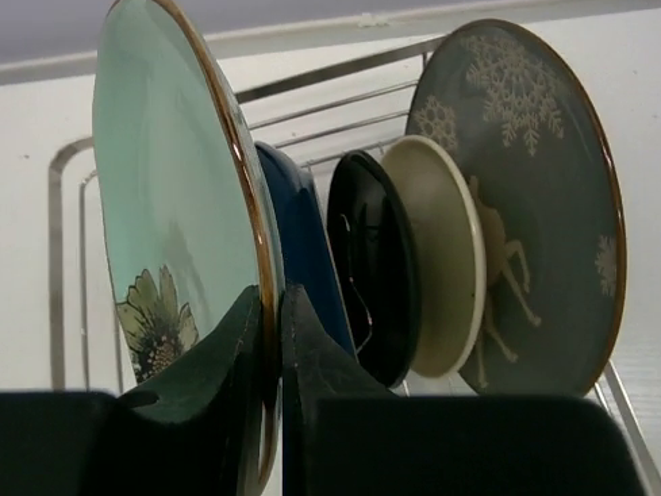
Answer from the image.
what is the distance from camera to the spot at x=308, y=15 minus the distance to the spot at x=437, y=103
16.1 cm.
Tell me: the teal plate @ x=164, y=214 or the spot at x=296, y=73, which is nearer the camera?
The teal plate @ x=164, y=214.
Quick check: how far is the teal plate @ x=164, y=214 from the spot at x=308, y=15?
36.2 cm.
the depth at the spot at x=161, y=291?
22.6 cm.
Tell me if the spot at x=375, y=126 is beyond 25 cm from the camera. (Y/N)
Y.
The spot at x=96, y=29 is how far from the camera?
50.8 cm.
